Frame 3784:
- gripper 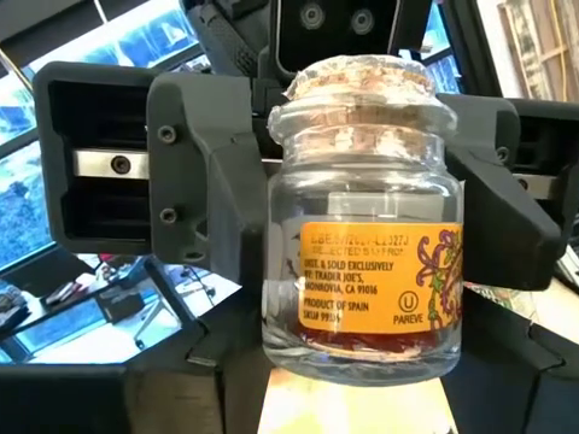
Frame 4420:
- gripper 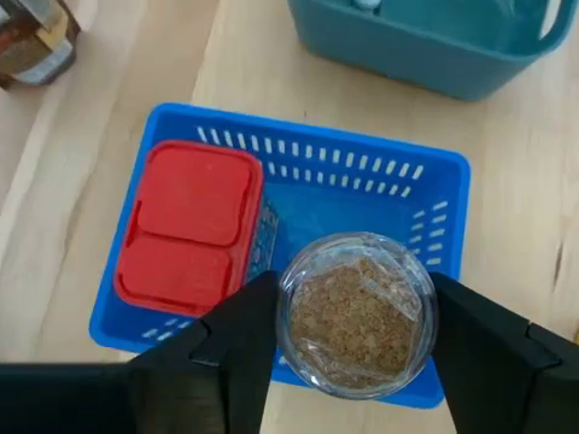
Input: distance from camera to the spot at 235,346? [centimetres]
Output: 6.6
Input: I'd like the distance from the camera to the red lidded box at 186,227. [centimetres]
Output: 14.8
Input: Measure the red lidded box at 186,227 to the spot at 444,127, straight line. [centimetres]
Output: 17.4
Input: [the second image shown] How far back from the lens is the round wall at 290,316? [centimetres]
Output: 9.2
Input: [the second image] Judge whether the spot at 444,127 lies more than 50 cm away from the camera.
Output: no
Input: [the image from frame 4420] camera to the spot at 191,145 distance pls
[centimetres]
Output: 15.2
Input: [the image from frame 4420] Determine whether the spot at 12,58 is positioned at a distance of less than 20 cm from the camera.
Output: no
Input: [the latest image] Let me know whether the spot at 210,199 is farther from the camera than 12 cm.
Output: yes
